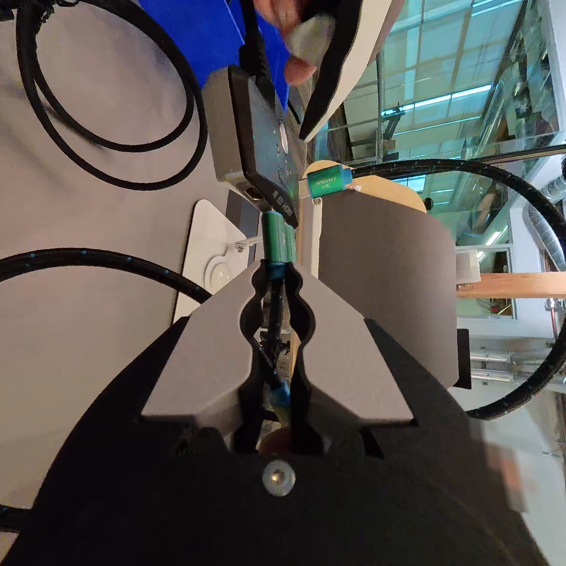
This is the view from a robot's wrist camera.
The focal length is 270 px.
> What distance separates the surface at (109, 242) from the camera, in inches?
10.8in
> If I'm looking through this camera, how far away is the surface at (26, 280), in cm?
20.9cm
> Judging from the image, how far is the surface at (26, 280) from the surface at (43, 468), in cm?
15.5cm
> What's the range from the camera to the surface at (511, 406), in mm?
197mm
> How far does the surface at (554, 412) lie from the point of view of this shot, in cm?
336.2cm
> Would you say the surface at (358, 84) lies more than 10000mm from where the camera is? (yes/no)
no
